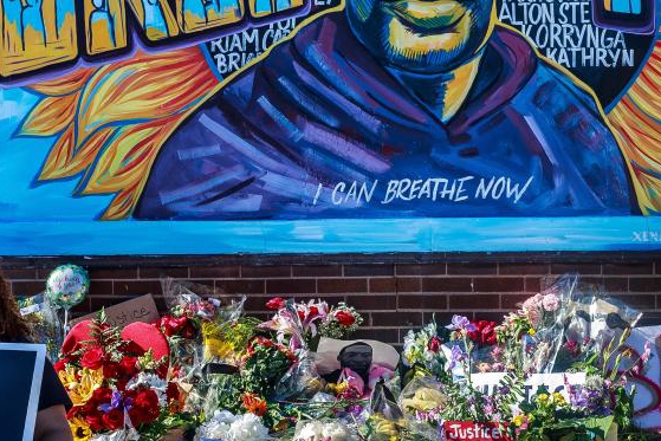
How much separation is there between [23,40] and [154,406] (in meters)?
2.88

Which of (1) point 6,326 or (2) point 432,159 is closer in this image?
(1) point 6,326

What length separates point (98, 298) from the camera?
7351 millimetres

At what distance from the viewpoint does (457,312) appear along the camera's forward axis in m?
7.12

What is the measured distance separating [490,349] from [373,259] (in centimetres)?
90

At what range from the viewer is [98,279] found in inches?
289

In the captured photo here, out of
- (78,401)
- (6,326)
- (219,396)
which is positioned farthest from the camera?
(219,396)

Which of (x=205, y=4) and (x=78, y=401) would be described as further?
(x=205, y=4)

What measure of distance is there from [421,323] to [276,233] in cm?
95

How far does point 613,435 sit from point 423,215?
1828mm

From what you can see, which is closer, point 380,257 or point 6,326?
point 6,326

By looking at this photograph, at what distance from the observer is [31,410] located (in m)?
4.23

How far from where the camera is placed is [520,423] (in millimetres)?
5656

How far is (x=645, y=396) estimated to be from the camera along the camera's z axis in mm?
6690

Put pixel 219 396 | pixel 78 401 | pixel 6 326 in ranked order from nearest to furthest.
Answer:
1. pixel 6 326
2. pixel 78 401
3. pixel 219 396

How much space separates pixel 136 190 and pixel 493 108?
2045 mm

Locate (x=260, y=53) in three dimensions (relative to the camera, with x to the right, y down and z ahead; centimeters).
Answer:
(-39, -93, 723)

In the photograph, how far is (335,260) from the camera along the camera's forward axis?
23.6 feet

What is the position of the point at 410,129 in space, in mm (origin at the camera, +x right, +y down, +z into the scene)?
(446, -504, 7123)

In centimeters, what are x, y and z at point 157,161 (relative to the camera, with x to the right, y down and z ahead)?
(-96, -33, 731)

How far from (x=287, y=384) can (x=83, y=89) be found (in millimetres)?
2067

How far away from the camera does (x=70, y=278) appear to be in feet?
22.8

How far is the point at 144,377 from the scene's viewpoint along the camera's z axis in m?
5.96
